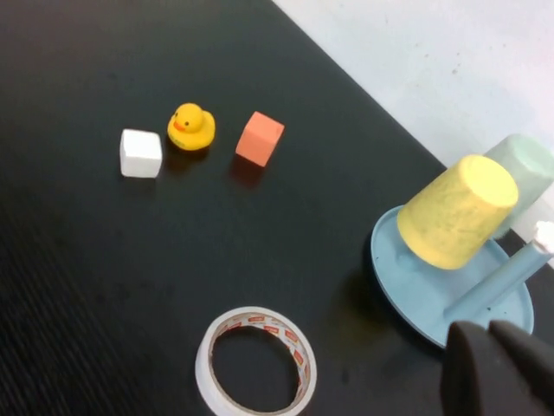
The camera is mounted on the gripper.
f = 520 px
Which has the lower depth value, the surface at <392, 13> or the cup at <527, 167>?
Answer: cup at <527, 167>
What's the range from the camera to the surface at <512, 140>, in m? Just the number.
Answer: 0.523
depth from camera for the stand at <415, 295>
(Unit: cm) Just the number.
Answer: 48.6
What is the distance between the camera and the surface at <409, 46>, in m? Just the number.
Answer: 0.655
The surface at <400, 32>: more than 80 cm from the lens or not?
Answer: no
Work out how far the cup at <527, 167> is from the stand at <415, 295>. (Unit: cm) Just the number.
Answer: 16.4
